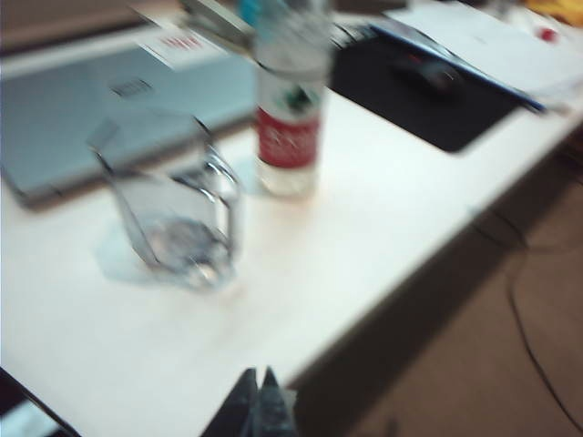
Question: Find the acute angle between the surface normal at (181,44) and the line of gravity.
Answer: 1 deg.

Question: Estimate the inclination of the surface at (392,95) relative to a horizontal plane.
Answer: 0 deg.

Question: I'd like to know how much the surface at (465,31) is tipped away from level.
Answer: 2 deg.

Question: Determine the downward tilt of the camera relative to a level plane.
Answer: 45 deg.

